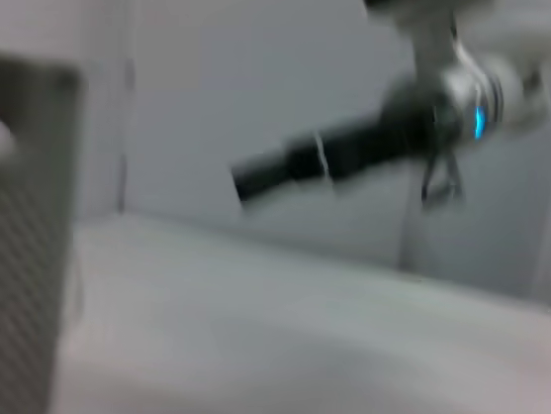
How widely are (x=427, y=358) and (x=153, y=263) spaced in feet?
0.965

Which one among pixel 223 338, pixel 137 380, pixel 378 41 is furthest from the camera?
pixel 378 41

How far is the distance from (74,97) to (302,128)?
0.520 meters

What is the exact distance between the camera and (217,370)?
1.411 ft

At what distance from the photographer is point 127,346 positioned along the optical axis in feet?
1.464

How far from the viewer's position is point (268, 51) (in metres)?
0.784

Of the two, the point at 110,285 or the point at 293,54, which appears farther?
the point at 293,54

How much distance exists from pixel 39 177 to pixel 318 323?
32.9 cm

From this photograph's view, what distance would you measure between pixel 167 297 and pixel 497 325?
32.7cm

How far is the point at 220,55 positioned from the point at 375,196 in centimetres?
27.7

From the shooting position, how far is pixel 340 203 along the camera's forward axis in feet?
2.644

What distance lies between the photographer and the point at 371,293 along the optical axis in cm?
64.9

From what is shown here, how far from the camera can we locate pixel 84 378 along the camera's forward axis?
0.393 metres

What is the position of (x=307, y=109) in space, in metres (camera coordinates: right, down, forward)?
(0.041, -0.128, 0.790)

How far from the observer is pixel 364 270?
73.1 cm

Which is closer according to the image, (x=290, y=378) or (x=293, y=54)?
(x=290, y=378)

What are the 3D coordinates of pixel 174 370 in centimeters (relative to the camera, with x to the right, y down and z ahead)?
(-7.1, 11.5, 42.2)

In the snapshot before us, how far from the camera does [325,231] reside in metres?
0.816

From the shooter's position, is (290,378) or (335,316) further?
(335,316)

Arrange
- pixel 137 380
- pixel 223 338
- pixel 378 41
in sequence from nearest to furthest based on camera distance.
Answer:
pixel 137 380 → pixel 223 338 → pixel 378 41

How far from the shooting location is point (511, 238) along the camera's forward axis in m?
0.776

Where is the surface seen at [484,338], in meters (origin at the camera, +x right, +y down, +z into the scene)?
(0.194, 0.122, 0.573)

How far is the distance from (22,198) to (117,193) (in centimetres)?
60.9
